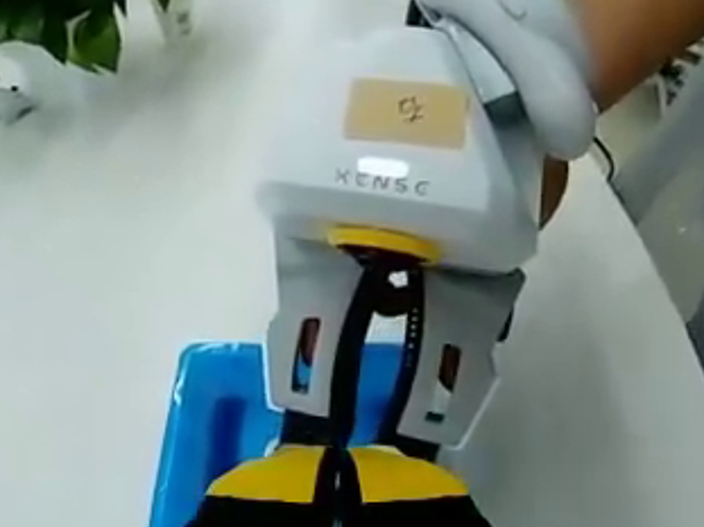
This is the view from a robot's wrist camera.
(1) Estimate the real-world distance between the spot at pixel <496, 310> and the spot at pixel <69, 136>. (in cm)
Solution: About 54.0 cm
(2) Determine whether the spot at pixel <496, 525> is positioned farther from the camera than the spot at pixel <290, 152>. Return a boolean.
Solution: True
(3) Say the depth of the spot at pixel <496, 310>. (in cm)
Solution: About 15.0 cm
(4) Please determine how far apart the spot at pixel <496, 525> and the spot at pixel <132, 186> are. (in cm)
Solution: About 40.8 cm
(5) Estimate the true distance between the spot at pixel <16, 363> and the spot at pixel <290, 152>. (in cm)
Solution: About 31.5 cm
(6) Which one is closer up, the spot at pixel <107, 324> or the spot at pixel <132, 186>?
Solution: The spot at pixel <107, 324>
